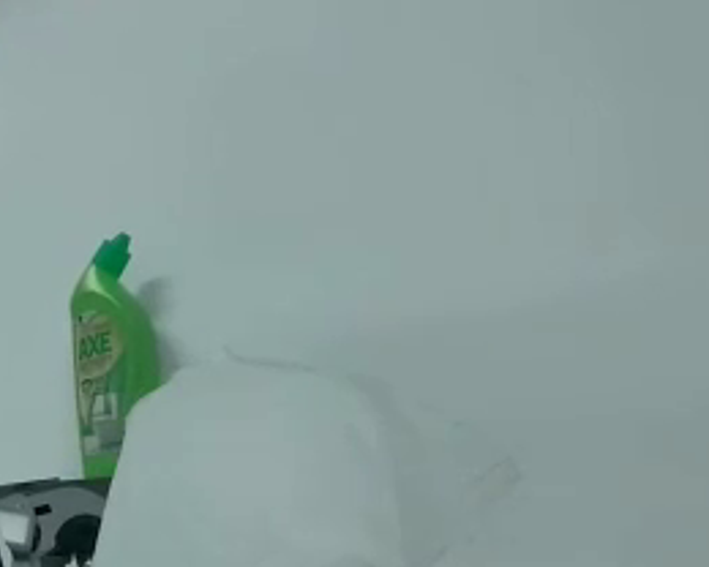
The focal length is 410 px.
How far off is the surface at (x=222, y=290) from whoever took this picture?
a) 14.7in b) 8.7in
a) 14.7in
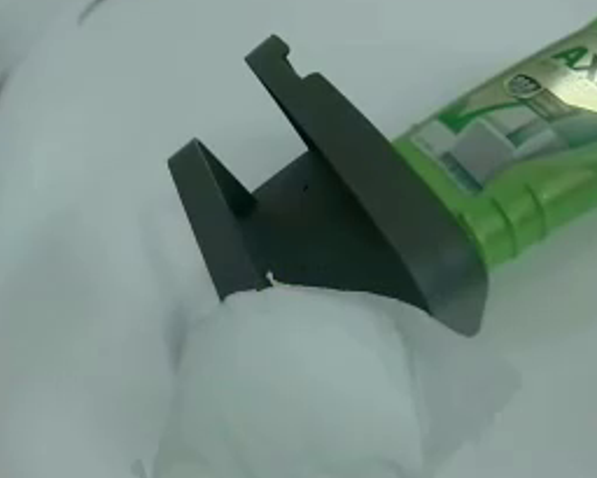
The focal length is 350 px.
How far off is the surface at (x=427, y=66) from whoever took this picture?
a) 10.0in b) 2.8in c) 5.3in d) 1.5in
a) 10.0in
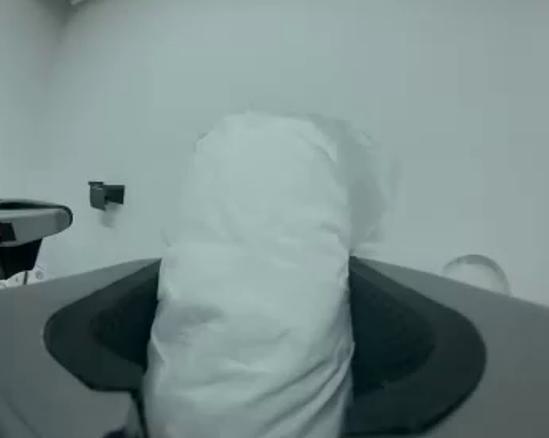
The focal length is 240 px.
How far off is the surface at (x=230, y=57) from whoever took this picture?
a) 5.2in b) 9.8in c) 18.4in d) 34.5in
d) 34.5in
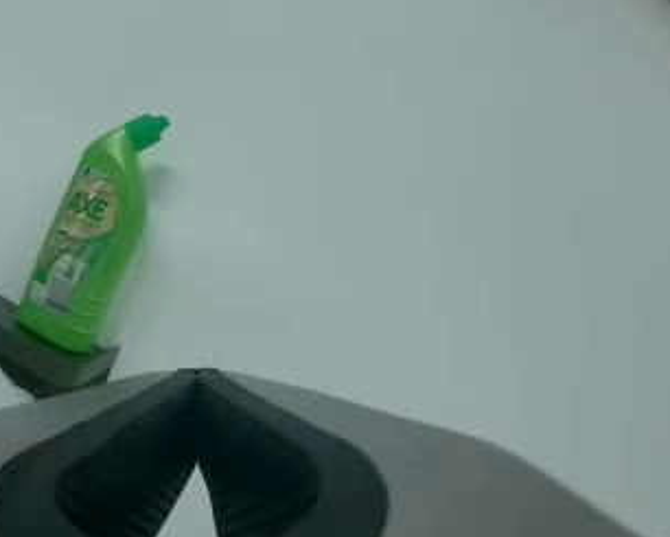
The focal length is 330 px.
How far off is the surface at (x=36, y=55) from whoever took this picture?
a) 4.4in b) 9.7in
b) 9.7in
